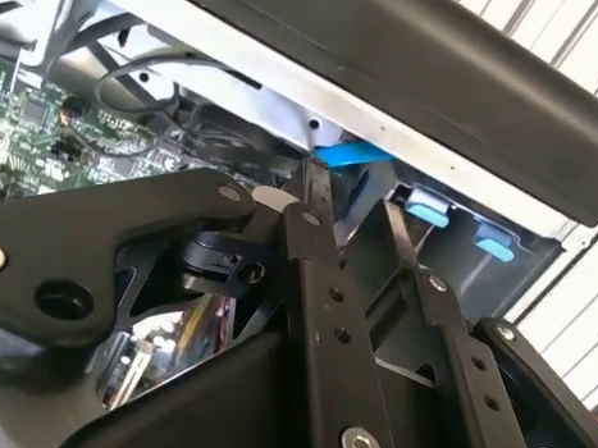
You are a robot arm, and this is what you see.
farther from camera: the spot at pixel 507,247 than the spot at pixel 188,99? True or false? False.
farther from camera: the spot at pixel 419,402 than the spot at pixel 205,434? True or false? True.
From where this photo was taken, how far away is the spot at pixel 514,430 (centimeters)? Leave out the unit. 8.1
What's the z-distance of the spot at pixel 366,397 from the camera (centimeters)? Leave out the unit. 7.4
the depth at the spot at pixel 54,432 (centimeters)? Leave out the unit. 6.4
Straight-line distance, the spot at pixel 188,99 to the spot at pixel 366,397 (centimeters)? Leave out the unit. 26.8
